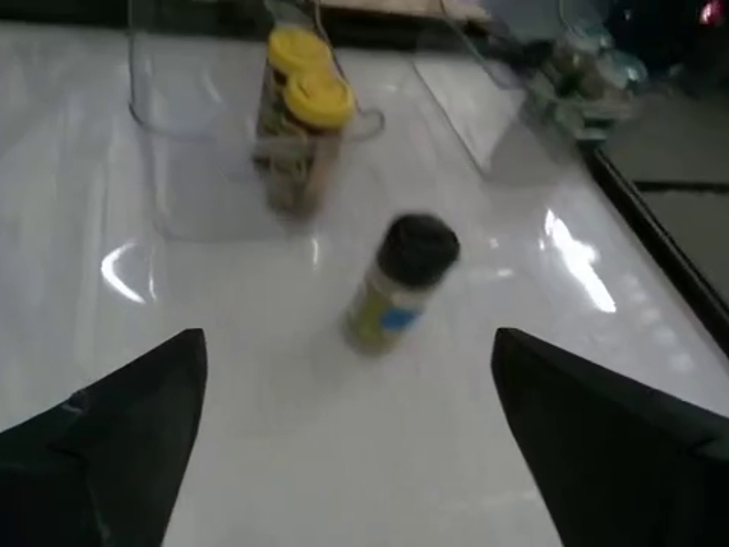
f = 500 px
<question>Along the line the hand is pointing, how far ahead of the fingertips does the black-lidded jar @ column 401, row 281 lie? (Unit: cm) Digits only.</question>
<answer>17.1</answer>
<question>Relative to the gripper, how far over to the left or right is the black-lidded jar @ column 401, row 281? (Unit: cm)</question>
<answer>right: 3.9</answer>
